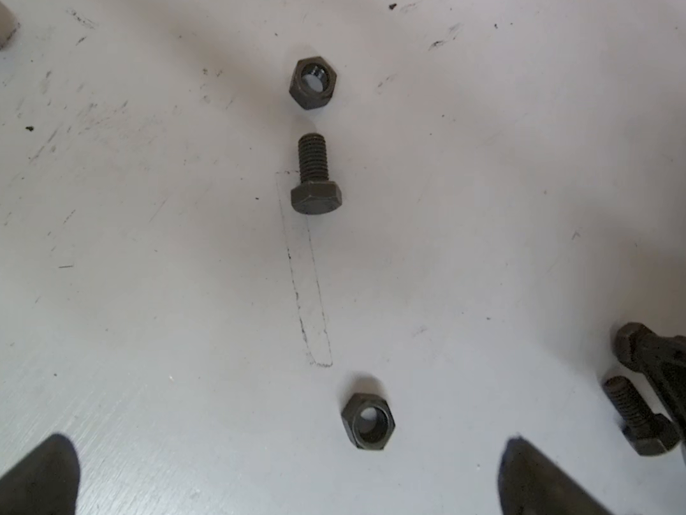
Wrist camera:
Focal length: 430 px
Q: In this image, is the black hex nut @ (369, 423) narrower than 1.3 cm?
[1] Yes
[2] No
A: 2
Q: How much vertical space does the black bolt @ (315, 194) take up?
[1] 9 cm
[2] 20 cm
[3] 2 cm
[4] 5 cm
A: 3
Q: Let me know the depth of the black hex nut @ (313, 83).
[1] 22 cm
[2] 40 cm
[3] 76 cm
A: 1
